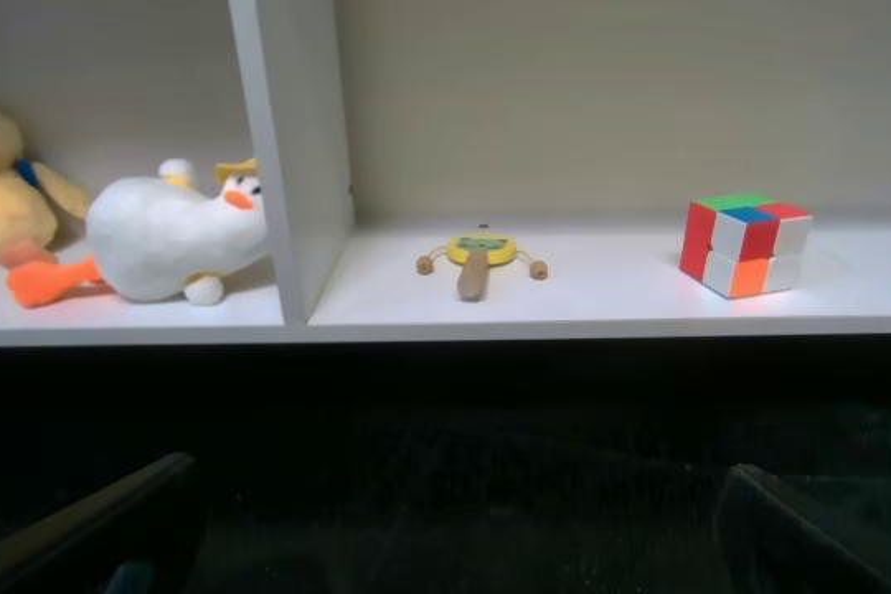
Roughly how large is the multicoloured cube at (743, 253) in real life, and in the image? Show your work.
Physical span: about 6.6 cm
Opposite edges: (735, 296), (754, 195)
Span in the image = sqrt((754 - 735)^2 + (296 - 195)^2) = 103 px
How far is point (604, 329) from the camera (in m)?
0.310
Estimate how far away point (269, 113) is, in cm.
26.7
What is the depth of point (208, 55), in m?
0.391
